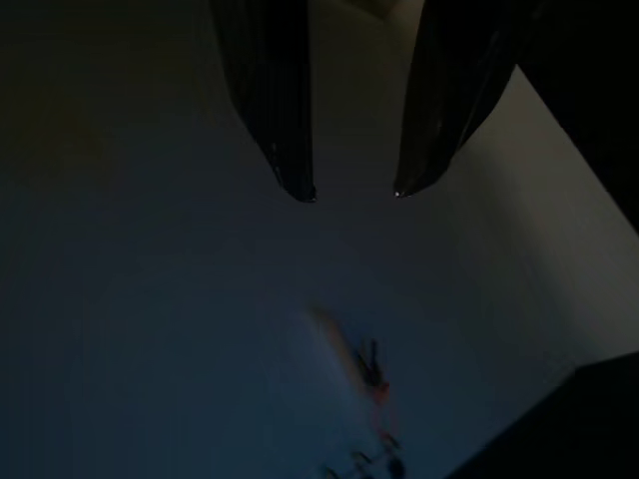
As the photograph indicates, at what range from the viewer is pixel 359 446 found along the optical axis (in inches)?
15.78

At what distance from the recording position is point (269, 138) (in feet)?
0.269

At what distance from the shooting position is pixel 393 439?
1.408 feet
